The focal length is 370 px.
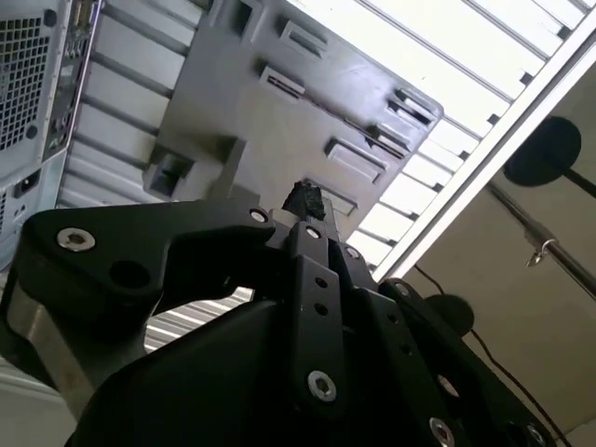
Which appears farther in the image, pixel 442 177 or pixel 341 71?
pixel 442 177

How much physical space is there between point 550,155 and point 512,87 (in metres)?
1.06

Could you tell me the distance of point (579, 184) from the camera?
1.03 m

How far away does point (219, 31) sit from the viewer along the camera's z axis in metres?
0.29

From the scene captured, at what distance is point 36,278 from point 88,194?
1.154 ft

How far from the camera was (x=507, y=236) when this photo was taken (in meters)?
1.39

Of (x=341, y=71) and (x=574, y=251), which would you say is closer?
(x=341, y=71)

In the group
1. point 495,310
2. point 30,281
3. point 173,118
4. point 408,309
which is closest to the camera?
point 30,281

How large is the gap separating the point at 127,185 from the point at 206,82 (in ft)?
0.45

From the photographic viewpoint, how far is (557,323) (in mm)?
1671

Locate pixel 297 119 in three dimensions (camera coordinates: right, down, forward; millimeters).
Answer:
(1, -92, 327)

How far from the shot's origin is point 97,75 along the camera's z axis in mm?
311

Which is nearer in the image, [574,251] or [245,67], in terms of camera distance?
[245,67]

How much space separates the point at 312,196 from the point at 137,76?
24.1 centimetres

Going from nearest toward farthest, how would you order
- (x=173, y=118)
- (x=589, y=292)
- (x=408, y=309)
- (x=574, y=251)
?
(x=408, y=309) → (x=173, y=118) → (x=589, y=292) → (x=574, y=251)

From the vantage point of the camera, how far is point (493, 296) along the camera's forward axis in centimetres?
156.6

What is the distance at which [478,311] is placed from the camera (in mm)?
1615

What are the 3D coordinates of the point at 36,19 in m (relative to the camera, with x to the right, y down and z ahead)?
(-0.152, -0.119, 0.214)

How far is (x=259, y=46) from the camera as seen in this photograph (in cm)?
29.5

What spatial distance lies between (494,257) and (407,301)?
1.54 m

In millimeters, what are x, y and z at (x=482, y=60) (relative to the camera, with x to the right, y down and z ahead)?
(158, -138, 309)

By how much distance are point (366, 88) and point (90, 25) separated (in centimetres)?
22.0

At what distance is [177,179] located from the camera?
0.35m
